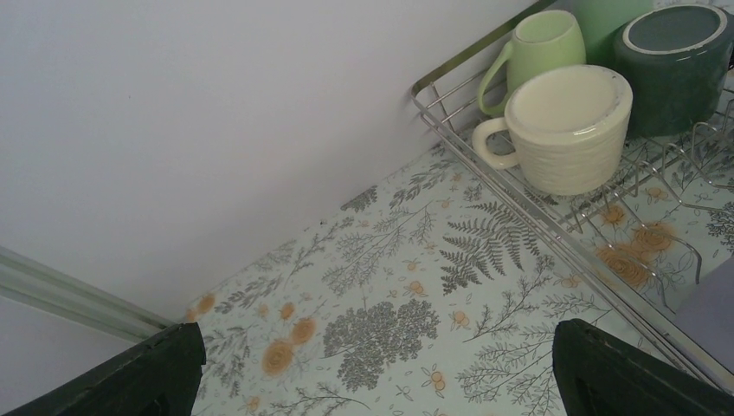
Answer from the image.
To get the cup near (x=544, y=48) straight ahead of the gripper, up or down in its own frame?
up
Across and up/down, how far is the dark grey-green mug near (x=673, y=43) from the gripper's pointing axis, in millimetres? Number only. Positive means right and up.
255, 64
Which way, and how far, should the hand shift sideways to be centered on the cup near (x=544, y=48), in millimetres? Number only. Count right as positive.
166
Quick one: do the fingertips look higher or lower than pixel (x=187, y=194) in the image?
lower
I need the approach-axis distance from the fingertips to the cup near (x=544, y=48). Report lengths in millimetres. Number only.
327
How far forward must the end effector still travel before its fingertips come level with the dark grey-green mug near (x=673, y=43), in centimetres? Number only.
27.8
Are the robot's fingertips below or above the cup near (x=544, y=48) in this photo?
below
